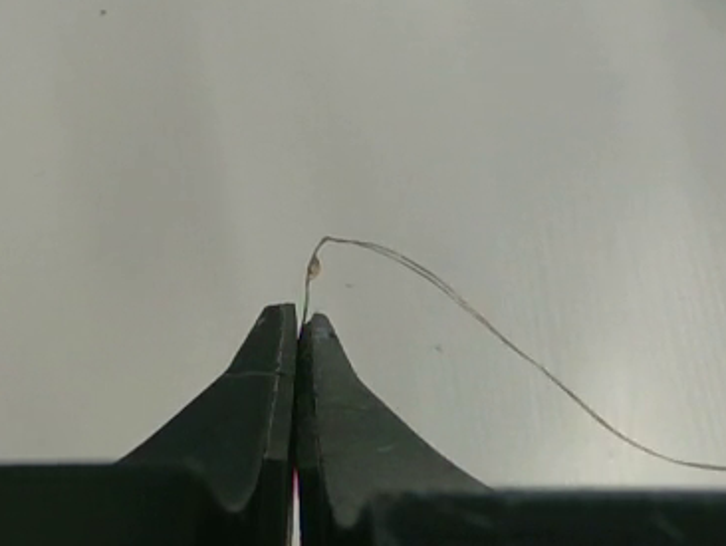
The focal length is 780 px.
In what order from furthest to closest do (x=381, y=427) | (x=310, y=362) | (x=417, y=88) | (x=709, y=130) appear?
(x=417, y=88)
(x=709, y=130)
(x=310, y=362)
(x=381, y=427)

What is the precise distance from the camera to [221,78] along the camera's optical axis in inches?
15.82

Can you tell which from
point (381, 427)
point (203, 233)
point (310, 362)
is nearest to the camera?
point (381, 427)

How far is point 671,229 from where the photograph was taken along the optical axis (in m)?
0.356

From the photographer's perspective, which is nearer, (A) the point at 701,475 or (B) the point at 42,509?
(B) the point at 42,509

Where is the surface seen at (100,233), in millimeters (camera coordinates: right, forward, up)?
(-148, 423, 22)

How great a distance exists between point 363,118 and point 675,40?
14.4 centimetres

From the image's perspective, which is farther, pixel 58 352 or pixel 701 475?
pixel 58 352

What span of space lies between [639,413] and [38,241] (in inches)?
12.95

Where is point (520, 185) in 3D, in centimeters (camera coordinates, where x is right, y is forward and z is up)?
(7.3, 36.9, 4.1)

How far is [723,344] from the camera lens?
353mm

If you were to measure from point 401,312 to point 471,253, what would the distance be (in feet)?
0.146

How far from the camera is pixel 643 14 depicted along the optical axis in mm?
353

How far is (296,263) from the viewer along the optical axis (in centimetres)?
39.7

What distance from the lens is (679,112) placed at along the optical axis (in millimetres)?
352

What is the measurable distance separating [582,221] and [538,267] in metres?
0.029

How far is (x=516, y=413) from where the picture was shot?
37.6cm

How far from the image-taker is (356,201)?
1.273ft

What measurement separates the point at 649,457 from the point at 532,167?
5.53 inches

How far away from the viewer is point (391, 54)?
1.248 ft

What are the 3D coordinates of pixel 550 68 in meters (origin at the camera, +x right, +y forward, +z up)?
(0.086, 0.364, 0.095)

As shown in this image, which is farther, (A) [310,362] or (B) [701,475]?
(B) [701,475]

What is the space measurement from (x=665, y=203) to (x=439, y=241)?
0.101m
